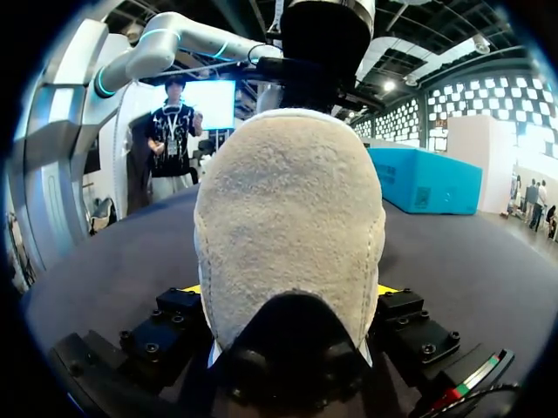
The camera sees the point at (305, 237) at a depth of 5.5 cm.
When the point at (436, 137) and the point at (416, 134) are compared by distance to the camera, the closer is the point at (436, 137).
In this image, the depth of the point at (211, 138) is roughly 371.6 cm.
Of the point at (445, 165) and the point at (320, 175), the camera is farther from the point at (445, 165).
Relative to the camera, the point at (446, 255) sits at a depth of 17.8 cm.
